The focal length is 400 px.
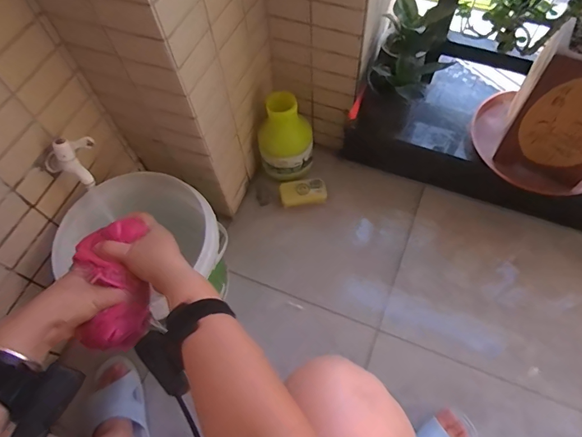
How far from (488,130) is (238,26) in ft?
1.90

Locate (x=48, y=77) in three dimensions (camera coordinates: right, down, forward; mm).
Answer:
(-371, -216, 619)

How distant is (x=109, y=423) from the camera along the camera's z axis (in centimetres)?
73.2

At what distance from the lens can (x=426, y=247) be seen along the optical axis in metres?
0.92

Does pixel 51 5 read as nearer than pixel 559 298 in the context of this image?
Yes

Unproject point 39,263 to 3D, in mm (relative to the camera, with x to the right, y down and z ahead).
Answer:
(-447, 81, 723)

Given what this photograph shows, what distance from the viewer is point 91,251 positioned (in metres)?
0.48

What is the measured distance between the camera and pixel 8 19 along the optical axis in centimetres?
54.1

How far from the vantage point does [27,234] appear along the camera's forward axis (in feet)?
2.24

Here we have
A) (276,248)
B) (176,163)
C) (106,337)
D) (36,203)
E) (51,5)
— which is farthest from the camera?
(276,248)

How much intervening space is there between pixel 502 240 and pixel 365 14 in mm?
592

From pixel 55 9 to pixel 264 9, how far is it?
0.35 metres

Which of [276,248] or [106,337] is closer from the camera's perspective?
[106,337]

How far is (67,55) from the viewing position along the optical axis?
63.4cm

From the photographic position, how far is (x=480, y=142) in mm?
875

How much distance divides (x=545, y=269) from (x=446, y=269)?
223 millimetres

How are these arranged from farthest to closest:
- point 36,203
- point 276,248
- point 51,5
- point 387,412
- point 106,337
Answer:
point 276,248 → point 36,203 → point 51,5 → point 106,337 → point 387,412

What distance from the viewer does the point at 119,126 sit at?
31.34 inches

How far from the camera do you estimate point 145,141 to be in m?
0.82

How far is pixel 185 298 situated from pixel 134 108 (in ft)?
1.59

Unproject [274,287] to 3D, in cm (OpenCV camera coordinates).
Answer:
(-3.7, 15.4, 90.5)

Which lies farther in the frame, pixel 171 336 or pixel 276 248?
pixel 276 248

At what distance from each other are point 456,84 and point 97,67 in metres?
0.77
